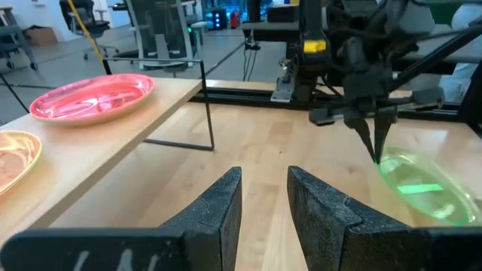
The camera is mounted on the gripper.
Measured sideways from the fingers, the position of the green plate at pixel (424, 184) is 28.2 cm right.
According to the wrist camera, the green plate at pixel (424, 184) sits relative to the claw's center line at 14.9 cm down.
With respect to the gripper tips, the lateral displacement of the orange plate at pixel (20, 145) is 24.4 cm left.
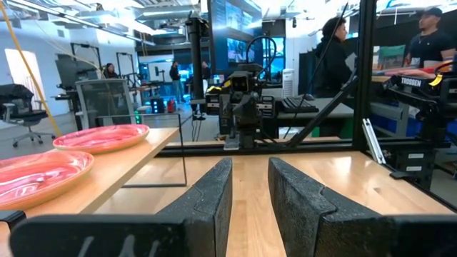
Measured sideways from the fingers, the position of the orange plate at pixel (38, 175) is 25.4 cm left.
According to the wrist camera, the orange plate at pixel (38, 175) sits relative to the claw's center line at 9.8 cm down.
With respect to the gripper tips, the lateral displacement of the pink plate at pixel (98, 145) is 22.2 cm left.
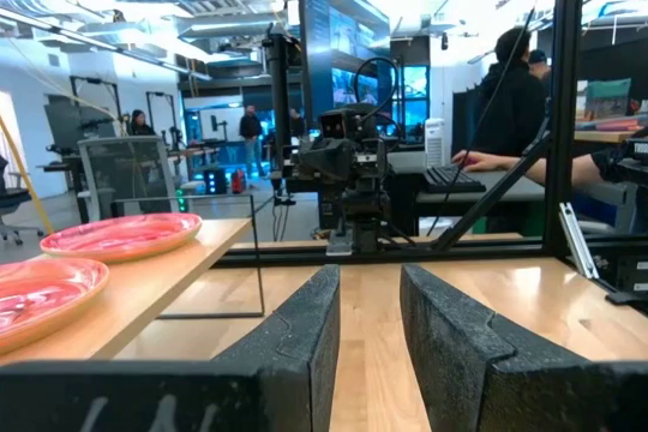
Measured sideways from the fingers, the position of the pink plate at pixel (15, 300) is 25.7 cm left.
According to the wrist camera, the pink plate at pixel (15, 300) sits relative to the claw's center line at 10.4 cm down.
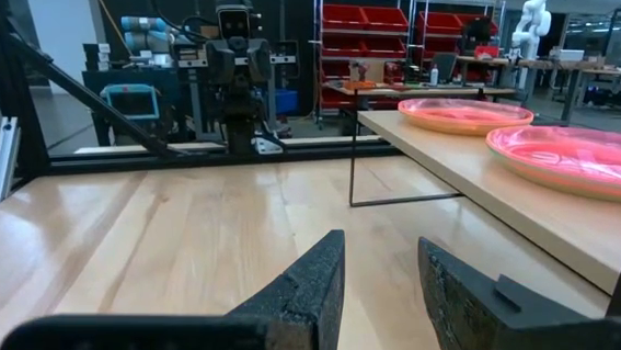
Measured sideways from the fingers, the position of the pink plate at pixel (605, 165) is 19.7 cm right.
